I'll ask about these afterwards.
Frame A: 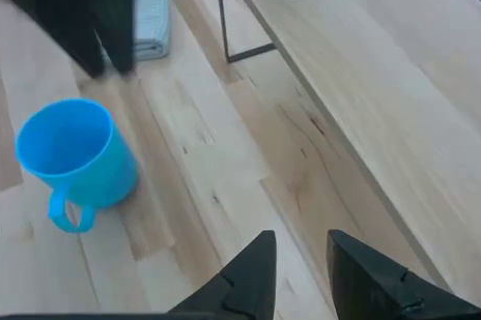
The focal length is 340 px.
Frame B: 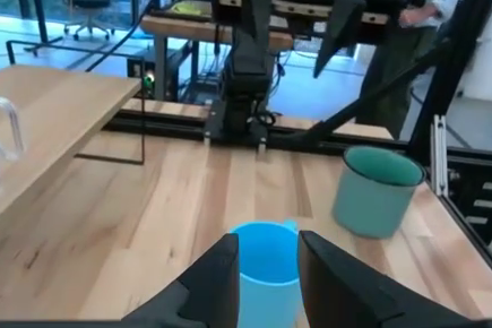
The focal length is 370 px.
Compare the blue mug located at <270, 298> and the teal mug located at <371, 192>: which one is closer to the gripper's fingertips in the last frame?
the blue mug

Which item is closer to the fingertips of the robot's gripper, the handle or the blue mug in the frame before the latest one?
the handle

